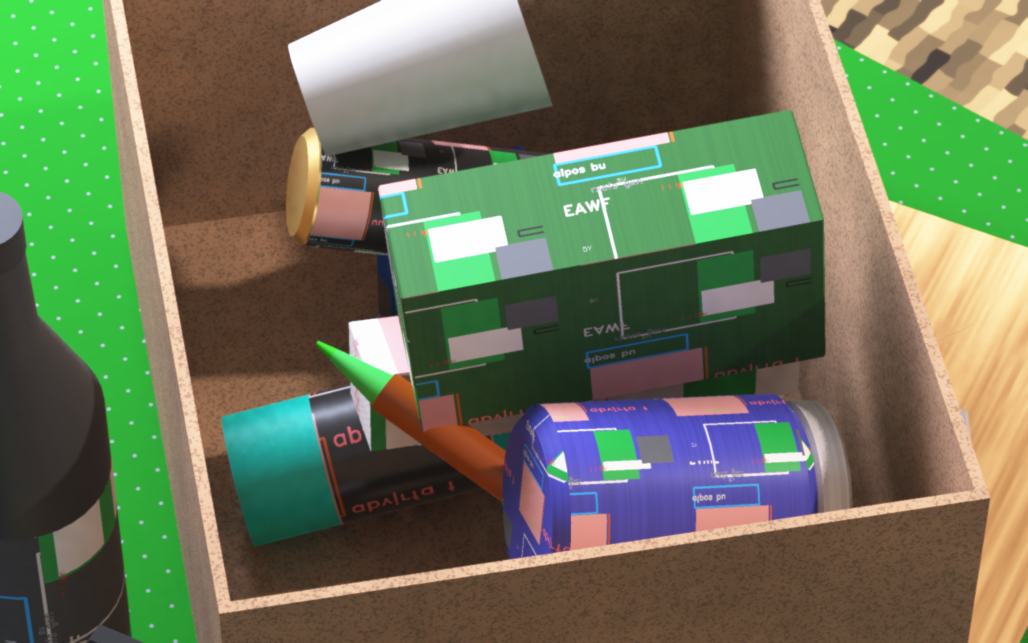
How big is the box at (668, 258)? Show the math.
Actual span ≈ 17.4 cm
Edge pixels: (397, 309), (823, 230)
Span in pixels = √((823 − 397)² + (309 − 230)²) = 433 px
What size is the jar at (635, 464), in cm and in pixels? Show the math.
Actual span ≈ 14.0 cm
Edge pixels: (503, 485), (841, 434)
Span in pixels = √((841 − 503)² + (485 − 434)²) = 342 px
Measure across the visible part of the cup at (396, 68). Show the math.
Actual span ≈ 10.1 cm
Edge pixels: (301, 90), (529, 39)
Span in pixels = √((529 − 301)² + (90 − 39)²) = 234 px
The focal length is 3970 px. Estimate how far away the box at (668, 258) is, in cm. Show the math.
Distance from the camera = focal length × actual span ÷ span in pixels = 3970 × 17.4 ÷ 433 = 159.5 cm
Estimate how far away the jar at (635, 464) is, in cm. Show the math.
Distance from the camera = focal length × actual span ÷ span in pixels = 3970 × 14.0 ÷ 342 = 162.5 cm
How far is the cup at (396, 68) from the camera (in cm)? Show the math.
Distance from the camera = focal length × actual span ÷ span in pixels = 3970 × 10.1 ÷ 234 = 171.4 cm
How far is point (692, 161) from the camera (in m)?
1.61
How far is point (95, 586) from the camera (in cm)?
165.1
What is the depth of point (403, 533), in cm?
179.1
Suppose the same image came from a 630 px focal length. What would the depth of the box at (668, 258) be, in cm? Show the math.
Distance from the camera = focal length × actual span ÷ span in pixels = 630 × 17.4 ÷ 433 = 25.3 cm
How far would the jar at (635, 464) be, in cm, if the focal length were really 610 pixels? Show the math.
Distance from the camera = focal length × actual span ÷ span in pixels = 610 × 14.0 ÷ 342 = 25.0 cm
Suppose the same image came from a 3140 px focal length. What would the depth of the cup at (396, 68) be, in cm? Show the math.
Distance from the camera = focal length × actual span ÷ span in pixels = 3140 × 10.1 ÷ 234 = 135.5 cm
